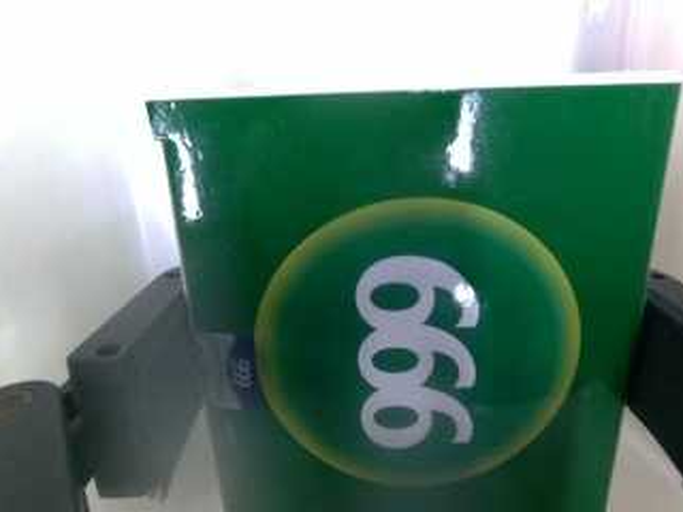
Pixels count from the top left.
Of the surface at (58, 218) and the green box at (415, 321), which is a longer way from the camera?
the surface at (58, 218)
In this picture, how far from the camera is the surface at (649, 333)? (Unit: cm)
7.3 centimeters
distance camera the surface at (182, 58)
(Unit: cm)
14.3 centimeters
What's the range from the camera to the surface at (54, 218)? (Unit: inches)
6.5 inches
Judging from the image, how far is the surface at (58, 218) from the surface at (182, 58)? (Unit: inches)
2.8 inches
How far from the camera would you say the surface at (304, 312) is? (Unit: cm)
7.2 centimeters
